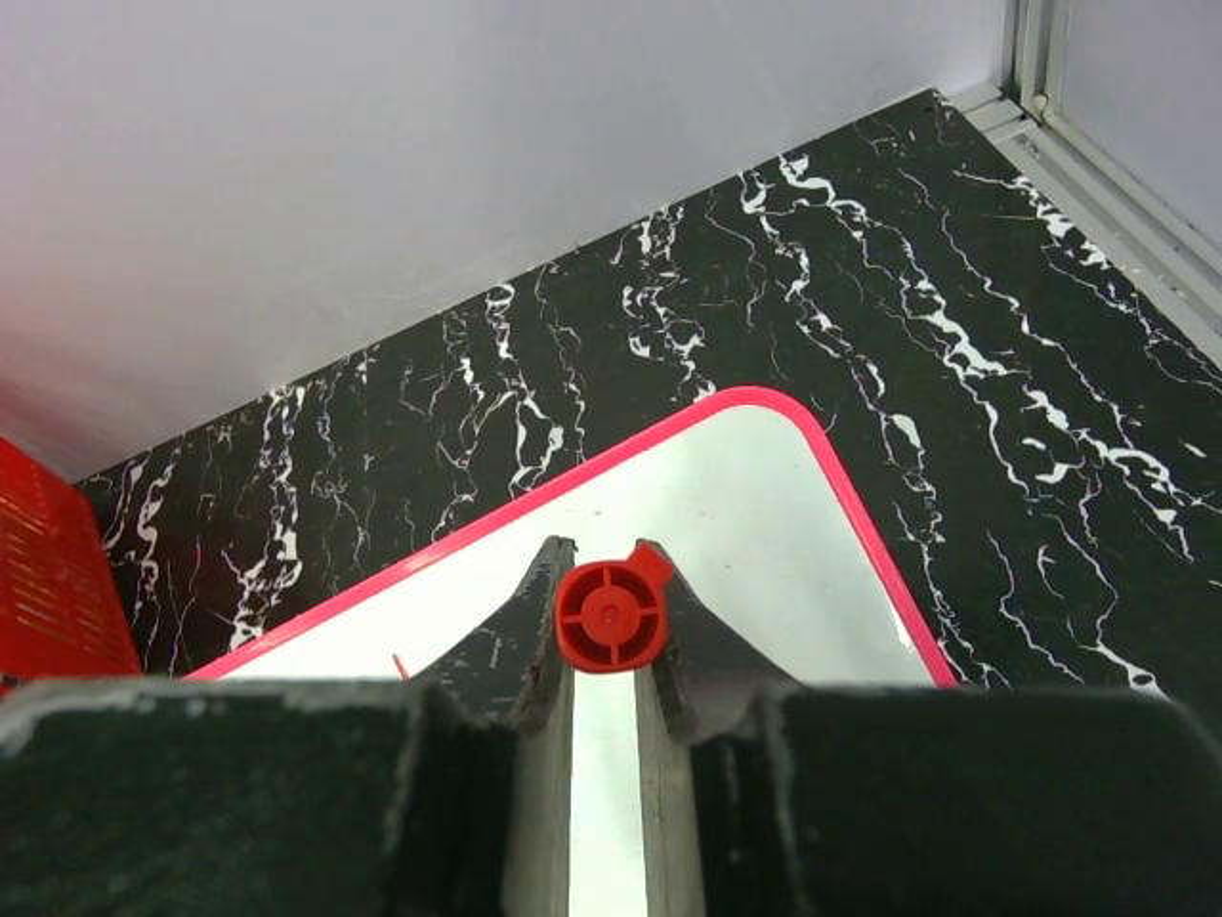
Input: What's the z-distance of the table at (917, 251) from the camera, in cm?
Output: 48.7 centimeters
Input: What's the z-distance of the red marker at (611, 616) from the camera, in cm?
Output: 9.7 centimeters
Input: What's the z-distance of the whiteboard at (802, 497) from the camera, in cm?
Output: 22.8 centimeters
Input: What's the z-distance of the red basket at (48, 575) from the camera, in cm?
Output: 50.7 centimeters
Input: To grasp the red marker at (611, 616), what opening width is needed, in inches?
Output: 0.6 inches
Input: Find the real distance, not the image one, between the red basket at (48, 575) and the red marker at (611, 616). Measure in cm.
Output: 56.8 centimeters
